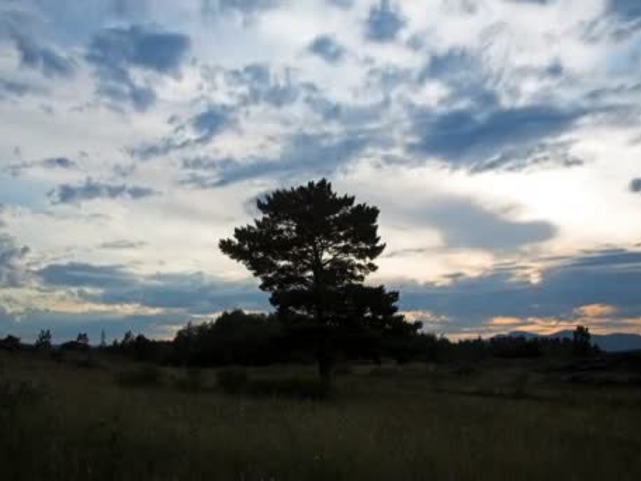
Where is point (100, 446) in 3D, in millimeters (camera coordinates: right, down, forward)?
(-2596, 2433, 6136)

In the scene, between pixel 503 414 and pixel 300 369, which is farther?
pixel 300 369

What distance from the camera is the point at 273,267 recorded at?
27.8 metres

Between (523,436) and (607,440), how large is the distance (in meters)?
1.62

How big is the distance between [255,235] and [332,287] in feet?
15.9

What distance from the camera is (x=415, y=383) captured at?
31.7 meters

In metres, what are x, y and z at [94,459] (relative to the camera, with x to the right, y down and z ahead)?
(-2.35, 2.28, 5.41)

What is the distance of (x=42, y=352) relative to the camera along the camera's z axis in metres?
46.6

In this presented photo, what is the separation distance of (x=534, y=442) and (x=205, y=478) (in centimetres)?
644

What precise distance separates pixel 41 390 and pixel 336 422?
18.8 ft

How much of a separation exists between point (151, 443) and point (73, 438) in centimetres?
96

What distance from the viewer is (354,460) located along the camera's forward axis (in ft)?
20.7

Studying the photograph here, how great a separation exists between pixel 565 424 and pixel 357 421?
5368 millimetres

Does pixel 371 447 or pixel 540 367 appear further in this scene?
pixel 540 367

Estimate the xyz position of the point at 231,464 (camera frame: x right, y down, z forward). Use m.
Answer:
(-1.00, 2.50, 5.88)

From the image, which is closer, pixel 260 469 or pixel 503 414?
pixel 260 469

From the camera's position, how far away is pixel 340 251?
28.1m

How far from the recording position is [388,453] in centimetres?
688

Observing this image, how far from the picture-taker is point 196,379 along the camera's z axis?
74.9 feet

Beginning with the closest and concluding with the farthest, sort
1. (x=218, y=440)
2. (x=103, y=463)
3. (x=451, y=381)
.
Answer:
(x=103, y=463) → (x=218, y=440) → (x=451, y=381)

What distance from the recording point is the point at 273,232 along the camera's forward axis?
2780 cm

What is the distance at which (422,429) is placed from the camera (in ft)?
32.8

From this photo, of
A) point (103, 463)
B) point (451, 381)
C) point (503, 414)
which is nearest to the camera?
point (103, 463)
